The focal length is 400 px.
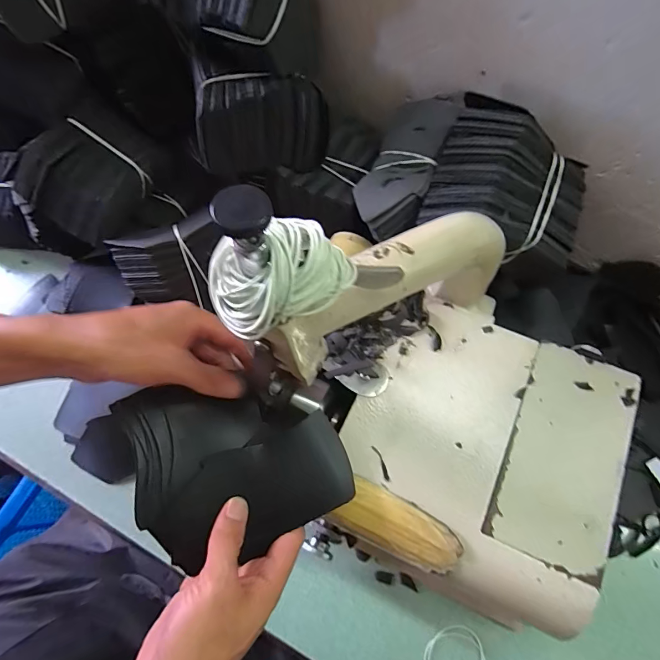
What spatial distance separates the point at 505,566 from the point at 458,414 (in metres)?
0.12

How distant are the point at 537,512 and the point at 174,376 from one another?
296 mm

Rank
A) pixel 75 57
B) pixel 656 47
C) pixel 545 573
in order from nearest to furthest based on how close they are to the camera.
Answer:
pixel 545 573 < pixel 656 47 < pixel 75 57

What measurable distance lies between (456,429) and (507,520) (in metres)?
0.08

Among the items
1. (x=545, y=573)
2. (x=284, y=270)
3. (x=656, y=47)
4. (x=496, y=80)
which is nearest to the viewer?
(x=284, y=270)

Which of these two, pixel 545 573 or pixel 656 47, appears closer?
pixel 545 573

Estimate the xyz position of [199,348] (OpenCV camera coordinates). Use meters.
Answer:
(-0.108, 0.017, 0.333)

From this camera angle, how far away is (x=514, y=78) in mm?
381

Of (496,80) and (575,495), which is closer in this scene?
(575,495)

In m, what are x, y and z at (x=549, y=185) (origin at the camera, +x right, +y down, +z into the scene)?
(0.201, -0.131, 0.366)

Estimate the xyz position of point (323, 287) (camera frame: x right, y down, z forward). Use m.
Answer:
(-0.003, -0.020, 0.198)

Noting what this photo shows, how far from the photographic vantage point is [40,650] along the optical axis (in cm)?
32.8

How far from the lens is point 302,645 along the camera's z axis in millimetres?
390

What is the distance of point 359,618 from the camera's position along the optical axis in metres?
0.40

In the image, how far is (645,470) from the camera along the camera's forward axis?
44.2cm

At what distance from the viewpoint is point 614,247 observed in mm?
478

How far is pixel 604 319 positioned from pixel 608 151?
0.18m

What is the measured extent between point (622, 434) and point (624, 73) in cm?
30.0

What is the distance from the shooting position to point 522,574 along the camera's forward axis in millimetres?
283

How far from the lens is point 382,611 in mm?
399

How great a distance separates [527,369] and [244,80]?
39.1 cm

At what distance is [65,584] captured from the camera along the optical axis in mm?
399

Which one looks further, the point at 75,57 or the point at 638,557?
the point at 75,57
